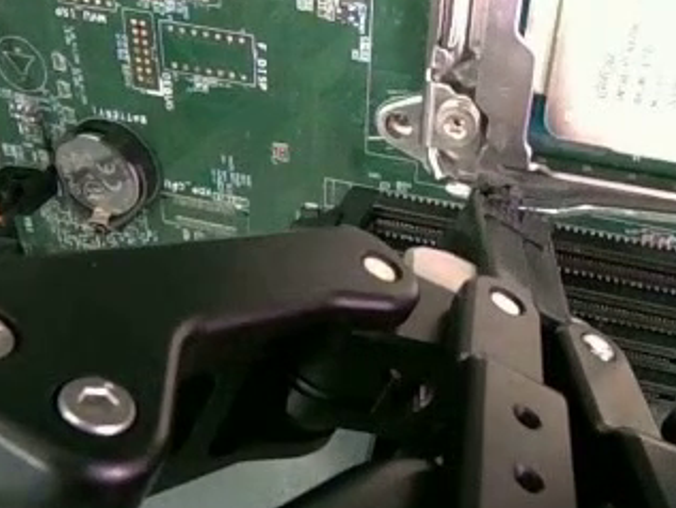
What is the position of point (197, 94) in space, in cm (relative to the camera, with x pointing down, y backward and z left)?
(-3.3, -18.0, 2.8)

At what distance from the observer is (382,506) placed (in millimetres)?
81

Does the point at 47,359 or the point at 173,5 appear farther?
the point at 173,5

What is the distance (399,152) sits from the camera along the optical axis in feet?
0.560

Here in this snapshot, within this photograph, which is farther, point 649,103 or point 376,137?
point 376,137

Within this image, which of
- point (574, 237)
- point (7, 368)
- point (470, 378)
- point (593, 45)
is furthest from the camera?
point (574, 237)

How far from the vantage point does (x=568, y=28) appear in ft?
0.456

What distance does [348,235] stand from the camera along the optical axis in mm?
120

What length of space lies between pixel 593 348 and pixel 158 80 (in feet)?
0.351

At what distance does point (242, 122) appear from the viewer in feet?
0.590

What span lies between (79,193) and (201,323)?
0.118 metres

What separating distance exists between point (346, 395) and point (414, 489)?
2.7 centimetres

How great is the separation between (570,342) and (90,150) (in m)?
0.116

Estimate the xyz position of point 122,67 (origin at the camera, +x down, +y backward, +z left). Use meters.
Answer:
(-0.038, -0.182, 0.044)

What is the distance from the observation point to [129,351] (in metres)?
0.082

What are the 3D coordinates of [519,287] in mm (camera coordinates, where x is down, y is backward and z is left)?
(5, -125, -27)

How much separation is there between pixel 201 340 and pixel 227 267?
0.044 feet

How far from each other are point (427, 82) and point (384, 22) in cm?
1.4

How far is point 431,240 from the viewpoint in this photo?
0.578 feet

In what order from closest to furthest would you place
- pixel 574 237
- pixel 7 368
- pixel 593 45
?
pixel 7 368 → pixel 593 45 → pixel 574 237

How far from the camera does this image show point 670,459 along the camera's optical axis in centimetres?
9.4

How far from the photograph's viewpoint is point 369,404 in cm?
11.2

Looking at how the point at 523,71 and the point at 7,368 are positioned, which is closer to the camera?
the point at 7,368
